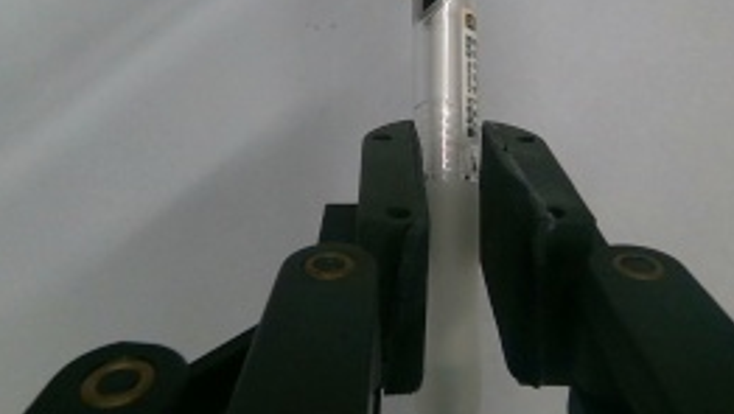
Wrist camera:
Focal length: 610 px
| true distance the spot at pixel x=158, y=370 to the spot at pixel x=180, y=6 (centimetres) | 10.3 |
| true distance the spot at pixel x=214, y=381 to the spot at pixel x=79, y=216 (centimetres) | 8.1 |
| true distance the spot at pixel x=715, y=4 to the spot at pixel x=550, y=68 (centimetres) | 5.8 |
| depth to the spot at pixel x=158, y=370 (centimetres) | 6.3 |
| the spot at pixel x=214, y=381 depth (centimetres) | 6.9 |
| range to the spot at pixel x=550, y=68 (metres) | 0.155 |
